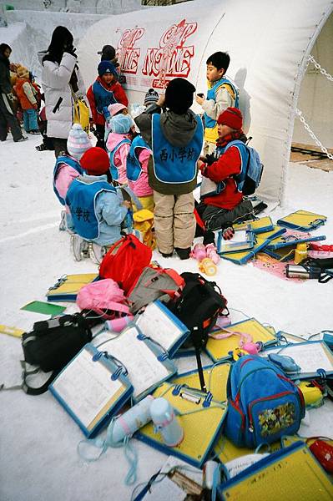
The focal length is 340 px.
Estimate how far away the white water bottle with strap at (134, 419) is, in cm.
182.2
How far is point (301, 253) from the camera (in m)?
3.418
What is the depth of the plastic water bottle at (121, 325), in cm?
245.7
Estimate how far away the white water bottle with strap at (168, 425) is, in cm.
166.1
